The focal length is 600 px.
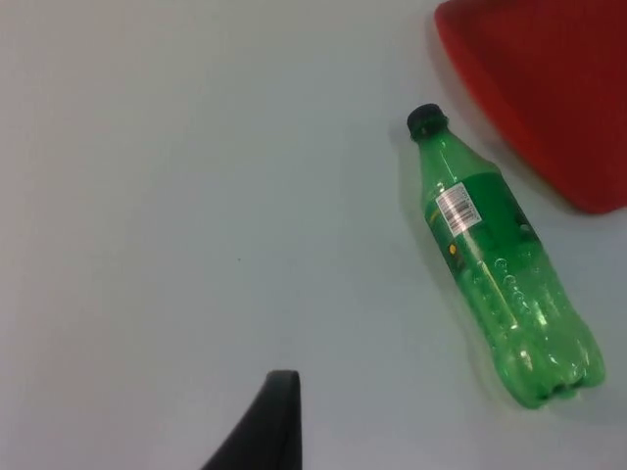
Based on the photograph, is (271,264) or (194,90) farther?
(194,90)

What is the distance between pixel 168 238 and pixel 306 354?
13.6 cm

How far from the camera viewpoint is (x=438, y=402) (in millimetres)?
404

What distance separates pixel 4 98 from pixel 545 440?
0.49 meters

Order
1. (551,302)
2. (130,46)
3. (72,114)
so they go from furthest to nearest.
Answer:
1. (130,46)
2. (72,114)
3. (551,302)

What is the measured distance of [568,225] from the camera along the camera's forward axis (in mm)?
478

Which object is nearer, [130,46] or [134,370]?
[134,370]

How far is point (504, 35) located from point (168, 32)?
1.024 feet

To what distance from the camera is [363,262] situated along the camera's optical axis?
45.0 centimetres

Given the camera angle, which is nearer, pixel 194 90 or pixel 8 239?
pixel 8 239

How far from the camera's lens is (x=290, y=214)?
0.47m

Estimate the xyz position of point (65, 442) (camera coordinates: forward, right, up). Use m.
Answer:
(0.376, -0.156, -0.122)

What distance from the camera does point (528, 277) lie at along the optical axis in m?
0.39

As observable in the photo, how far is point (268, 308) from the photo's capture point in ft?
1.40

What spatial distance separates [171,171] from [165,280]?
0.10 metres

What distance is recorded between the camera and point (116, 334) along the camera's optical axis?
1.347 ft

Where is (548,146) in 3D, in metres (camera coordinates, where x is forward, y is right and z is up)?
(0.508, 0.193, 0.083)

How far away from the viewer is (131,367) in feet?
1.31

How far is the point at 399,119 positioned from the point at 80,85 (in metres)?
0.27

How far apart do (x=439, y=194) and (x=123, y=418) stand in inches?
10.33

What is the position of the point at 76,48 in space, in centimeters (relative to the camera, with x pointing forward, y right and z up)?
(53.3, -21.1, 17.4)

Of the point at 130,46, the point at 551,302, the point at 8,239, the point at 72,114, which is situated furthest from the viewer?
the point at 130,46

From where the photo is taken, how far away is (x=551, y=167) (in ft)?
1.58
